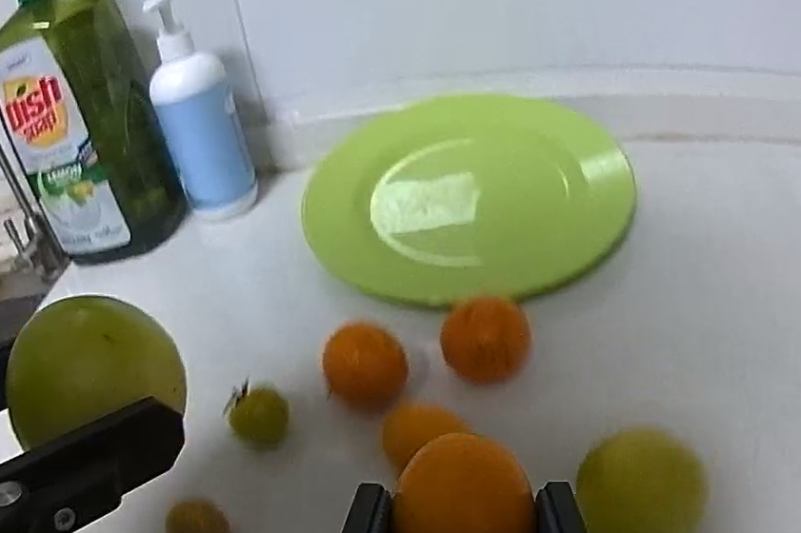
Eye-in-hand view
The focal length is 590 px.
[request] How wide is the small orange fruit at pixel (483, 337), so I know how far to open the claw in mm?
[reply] 42 mm
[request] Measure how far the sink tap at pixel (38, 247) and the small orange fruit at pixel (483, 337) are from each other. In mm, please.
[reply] 432 mm
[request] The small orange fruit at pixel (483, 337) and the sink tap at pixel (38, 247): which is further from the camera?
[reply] the sink tap
